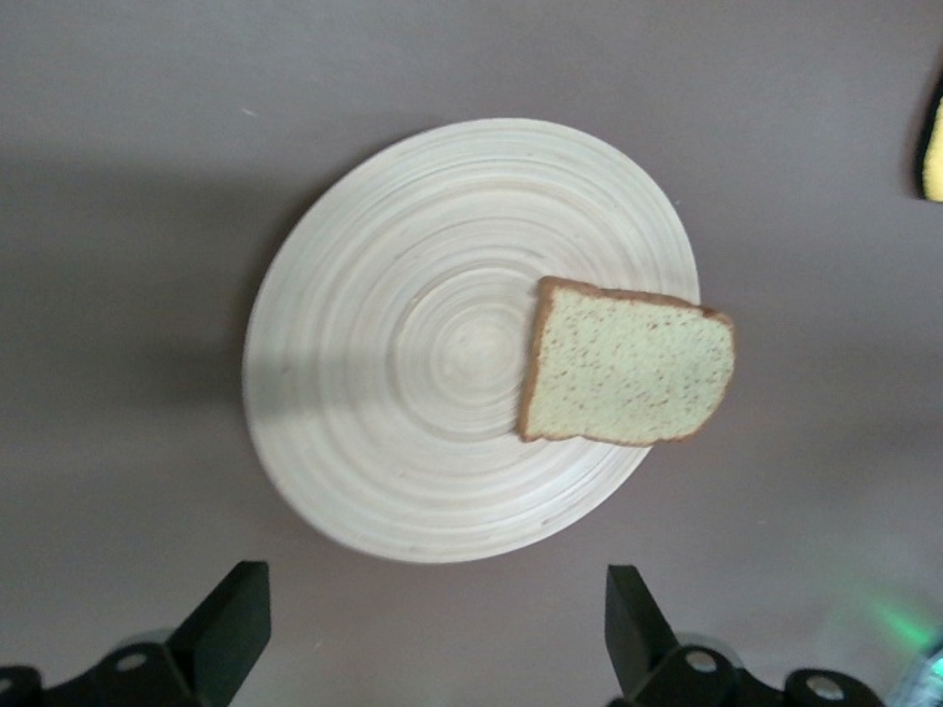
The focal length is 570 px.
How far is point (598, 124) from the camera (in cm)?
35.9
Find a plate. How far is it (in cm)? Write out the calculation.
Location: (388, 339)
Opposite edges: (390, 557), (538, 121)
Size in pixels = √((538 − 390)² + (557 − 121)²) = 460 px
Actual size ≈ 29.3 cm
Depth = focal length × actual size / size in pixels = 570 × 29.3 / 460 = 36.3 cm
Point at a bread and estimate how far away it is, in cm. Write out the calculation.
Location: (629, 368)
Opposite edges: (531, 357), (727, 388)
Size in pixels = √((727 − 531)² + (388 − 357)²) = 198 px
Actual size ≈ 14.2 cm
Depth = focal length × actual size / size in pixels = 570 × 14.2 / 198 = 40.9 cm
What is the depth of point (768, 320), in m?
0.480
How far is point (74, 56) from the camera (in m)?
0.254
